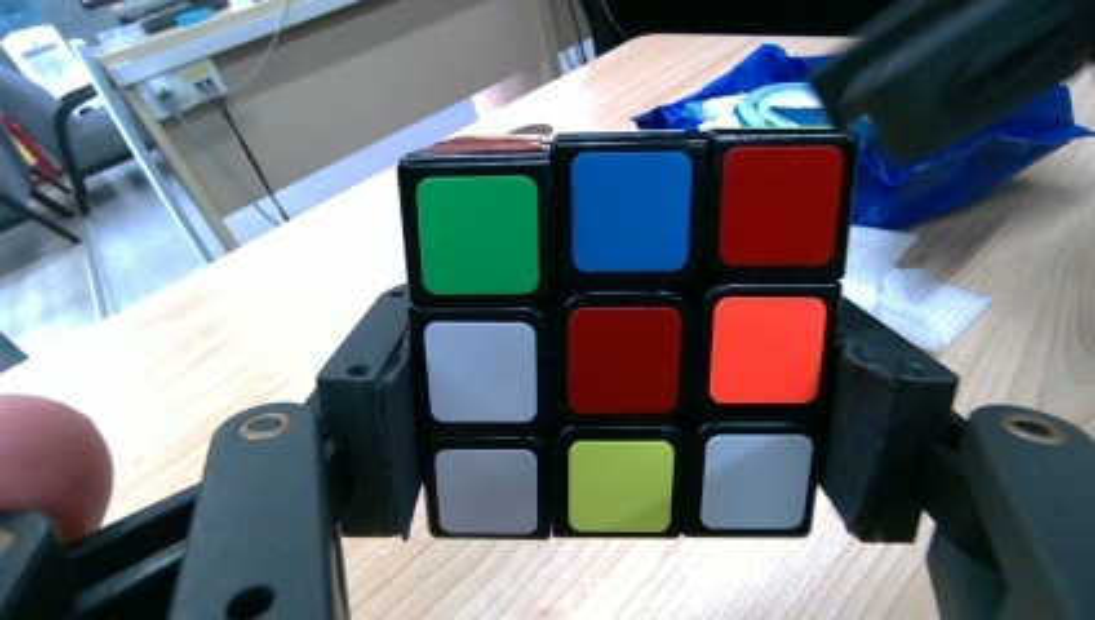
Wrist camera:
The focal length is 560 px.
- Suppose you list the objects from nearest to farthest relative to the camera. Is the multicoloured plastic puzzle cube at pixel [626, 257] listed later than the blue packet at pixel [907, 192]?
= no
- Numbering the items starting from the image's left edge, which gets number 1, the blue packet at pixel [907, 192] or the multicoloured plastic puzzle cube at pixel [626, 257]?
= the multicoloured plastic puzzle cube
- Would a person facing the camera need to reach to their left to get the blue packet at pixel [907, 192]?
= yes
